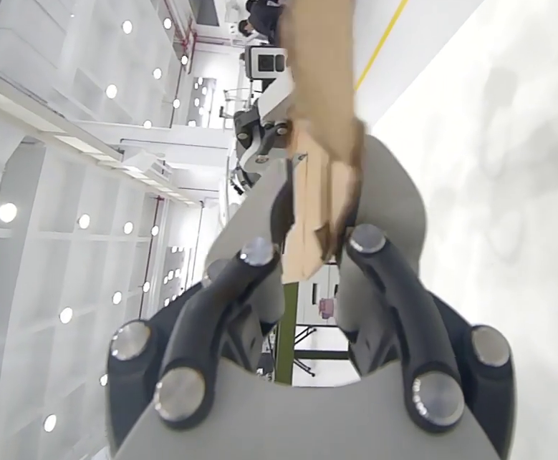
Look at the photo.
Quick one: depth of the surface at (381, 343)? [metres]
The distance from the camera to the surface at (381, 343) comes out to 0.08 m.
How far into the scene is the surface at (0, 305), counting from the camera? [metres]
From the viewpoint of this photo, the surface at (0, 305) is 4.63 m away.
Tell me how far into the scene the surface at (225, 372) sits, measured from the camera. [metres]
In this image, the depth of the surface at (225, 372) is roughly 0.07 m.
